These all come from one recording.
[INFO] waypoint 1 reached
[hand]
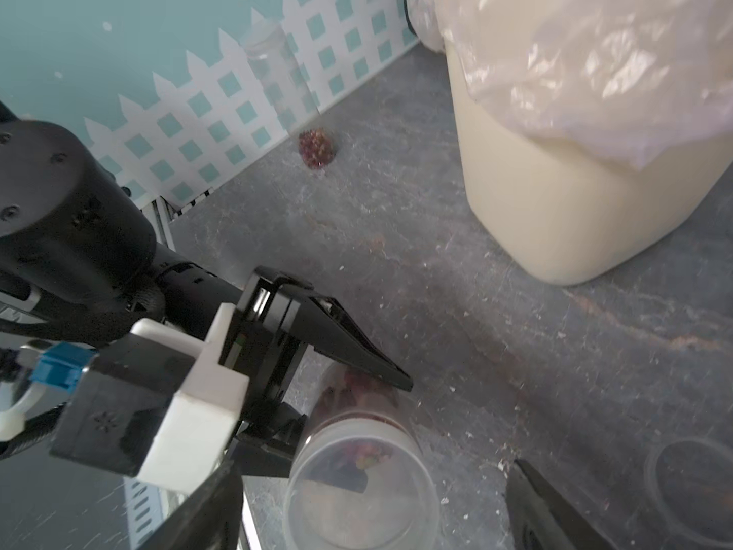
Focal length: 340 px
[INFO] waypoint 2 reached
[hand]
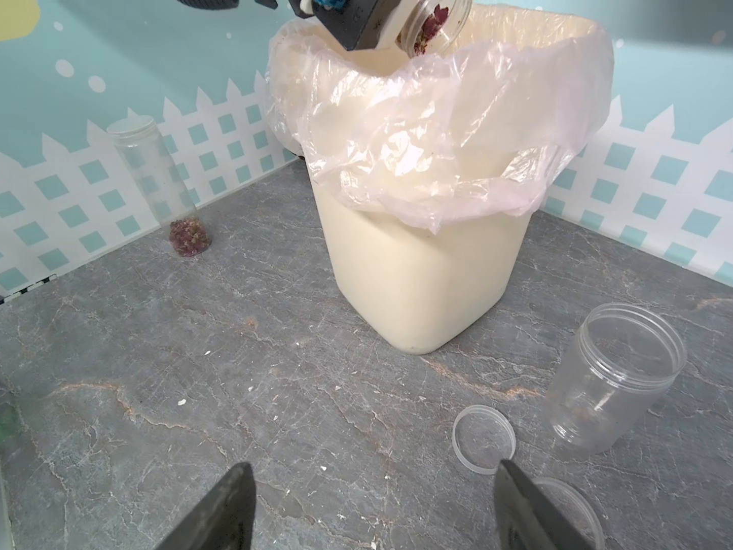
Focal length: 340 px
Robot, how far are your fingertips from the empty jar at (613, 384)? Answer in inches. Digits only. 8.5
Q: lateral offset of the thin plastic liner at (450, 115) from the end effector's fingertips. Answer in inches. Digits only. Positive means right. 1.4
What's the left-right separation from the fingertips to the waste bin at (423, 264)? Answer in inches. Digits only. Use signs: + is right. 1.4
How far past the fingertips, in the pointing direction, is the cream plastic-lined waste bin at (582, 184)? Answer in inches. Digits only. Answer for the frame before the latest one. 6.6
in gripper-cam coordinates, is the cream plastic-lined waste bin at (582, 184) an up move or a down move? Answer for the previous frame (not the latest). up
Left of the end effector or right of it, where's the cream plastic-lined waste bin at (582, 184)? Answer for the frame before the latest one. right
